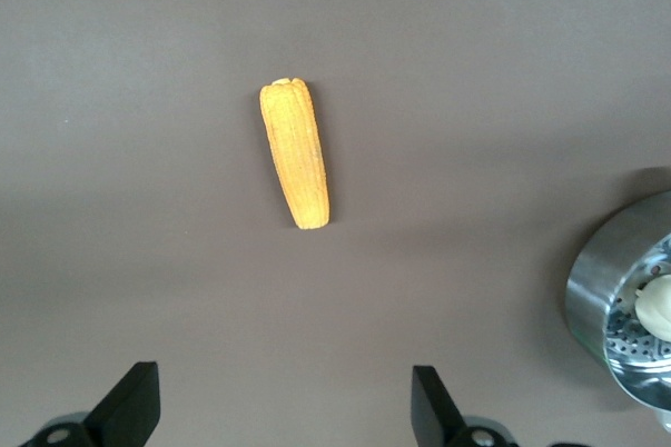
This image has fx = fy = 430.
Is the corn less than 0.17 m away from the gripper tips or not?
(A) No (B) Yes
A
